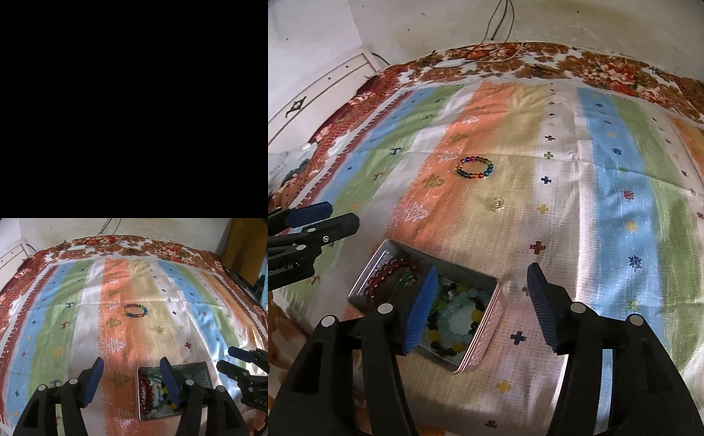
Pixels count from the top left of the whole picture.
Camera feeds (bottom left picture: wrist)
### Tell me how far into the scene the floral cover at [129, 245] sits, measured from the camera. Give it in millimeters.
712 mm, roughly.

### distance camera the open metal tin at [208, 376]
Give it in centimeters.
Close to 17.0 cm.

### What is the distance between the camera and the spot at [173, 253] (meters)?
Depth: 0.752 m.

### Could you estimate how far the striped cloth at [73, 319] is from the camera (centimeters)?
Somewhere near 29.2 cm.

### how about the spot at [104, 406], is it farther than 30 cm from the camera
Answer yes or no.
no

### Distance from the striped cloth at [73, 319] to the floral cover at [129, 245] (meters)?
0.743 m

